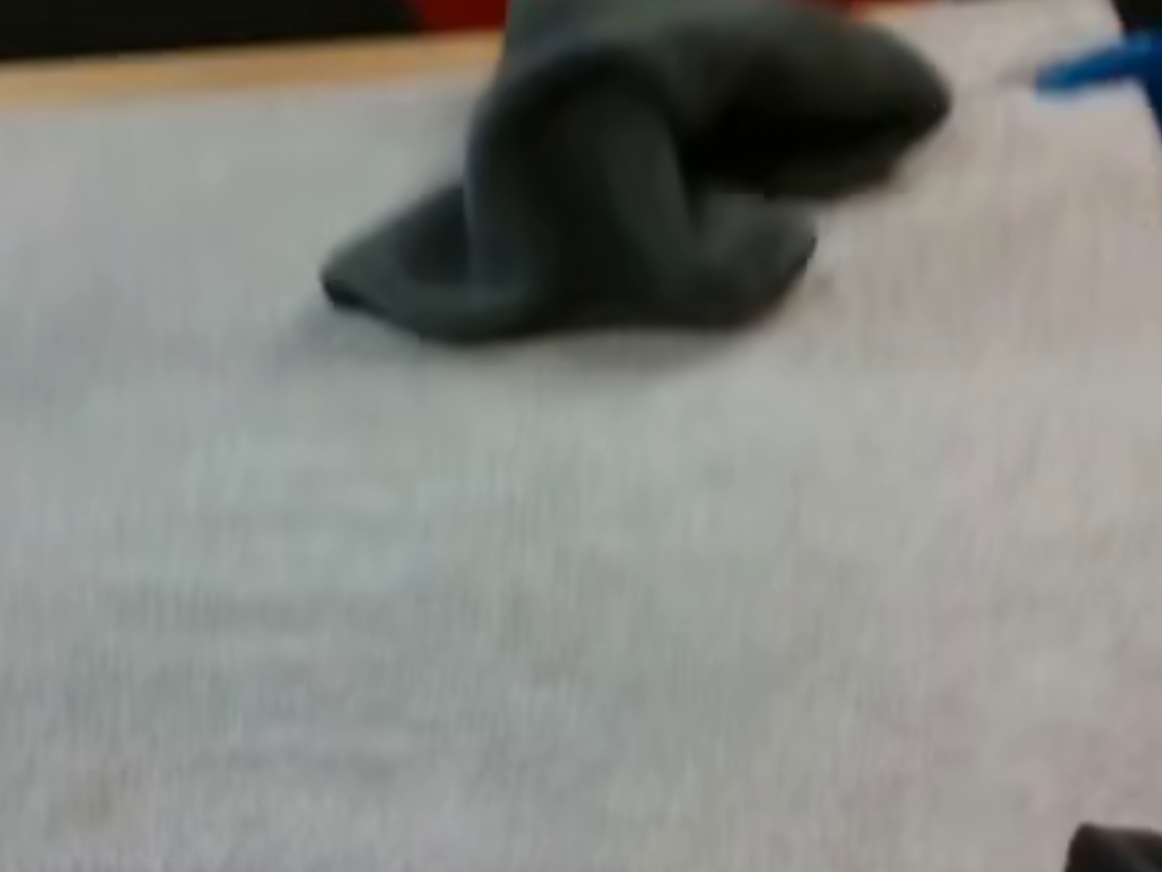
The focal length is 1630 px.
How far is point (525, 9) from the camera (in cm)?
55.0
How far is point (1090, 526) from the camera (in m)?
0.448
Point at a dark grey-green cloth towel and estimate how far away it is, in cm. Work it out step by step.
Pixel: (668, 98)
Opposite edges: (490, 88), (789, 284)
Span in the image = √((789 − 490)² + (284 − 88)²) = 358 px
Actual span ≈ 11.3 cm
Depth = focal length × actual span / span in the image = 1630 × 11.3 / 358 = 51.4 cm
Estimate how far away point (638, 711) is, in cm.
42.3
